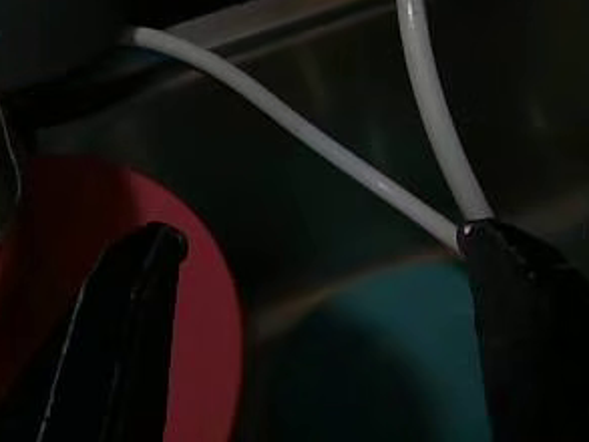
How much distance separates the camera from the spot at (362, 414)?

46.7 cm.

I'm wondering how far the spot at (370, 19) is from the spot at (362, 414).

21.7 cm.

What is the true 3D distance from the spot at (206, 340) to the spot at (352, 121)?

28.6 cm.

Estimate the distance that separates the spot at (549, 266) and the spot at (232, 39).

35.9 cm.

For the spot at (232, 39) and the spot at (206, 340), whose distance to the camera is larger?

The spot at (232, 39).

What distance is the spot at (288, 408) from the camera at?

46.7 cm.

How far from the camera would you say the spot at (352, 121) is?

47.3 cm.

